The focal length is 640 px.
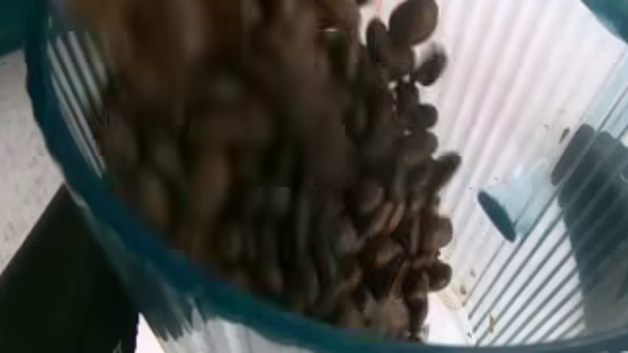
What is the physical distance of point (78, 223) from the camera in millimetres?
92

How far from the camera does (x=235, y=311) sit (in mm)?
61

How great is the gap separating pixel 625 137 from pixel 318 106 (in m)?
0.057

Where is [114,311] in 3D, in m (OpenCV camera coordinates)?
(-0.028, 0.019, 0.089)

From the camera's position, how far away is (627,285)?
108 millimetres

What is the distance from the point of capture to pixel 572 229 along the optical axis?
12.9 centimetres

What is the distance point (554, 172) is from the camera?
134mm

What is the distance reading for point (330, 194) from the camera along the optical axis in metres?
0.115

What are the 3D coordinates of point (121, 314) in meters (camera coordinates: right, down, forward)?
(-0.028, 0.020, 0.094)

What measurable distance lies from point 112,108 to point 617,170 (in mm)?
91

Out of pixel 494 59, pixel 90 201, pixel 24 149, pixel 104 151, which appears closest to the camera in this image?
pixel 90 201

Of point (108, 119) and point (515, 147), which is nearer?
point (108, 119)

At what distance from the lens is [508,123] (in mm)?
140

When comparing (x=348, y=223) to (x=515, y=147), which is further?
(x=515, y=147)

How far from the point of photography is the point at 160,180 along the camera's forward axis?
0.106m

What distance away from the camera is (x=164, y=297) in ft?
0.225

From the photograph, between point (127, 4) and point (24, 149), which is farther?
point (24, 149)

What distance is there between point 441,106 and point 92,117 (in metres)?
0.080

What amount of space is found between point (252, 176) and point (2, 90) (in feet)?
0.546

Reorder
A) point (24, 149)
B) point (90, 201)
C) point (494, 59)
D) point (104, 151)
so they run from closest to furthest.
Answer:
point (90, 201) → point (104, 151) → point (494, 59) → point (24, 149)

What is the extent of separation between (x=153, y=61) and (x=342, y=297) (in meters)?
0.054

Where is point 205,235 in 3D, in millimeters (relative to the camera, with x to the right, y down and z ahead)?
(-18, 10, 107)

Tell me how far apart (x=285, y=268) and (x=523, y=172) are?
0.061 m
